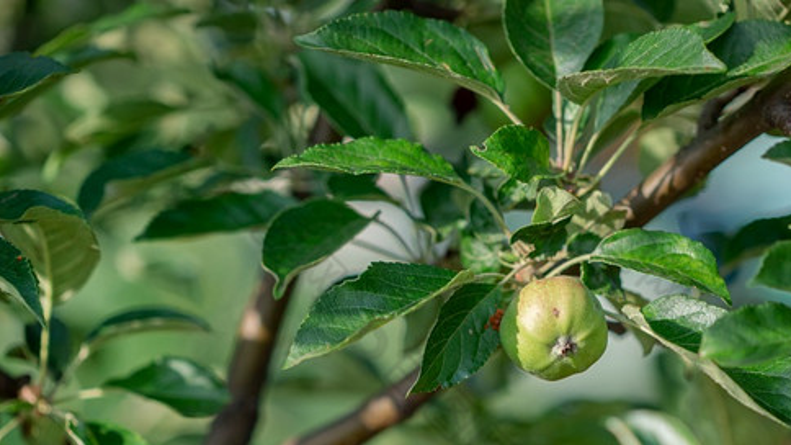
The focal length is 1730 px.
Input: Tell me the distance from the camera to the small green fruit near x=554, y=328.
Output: 634 millimetres
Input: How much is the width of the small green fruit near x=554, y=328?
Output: 37 millimetres
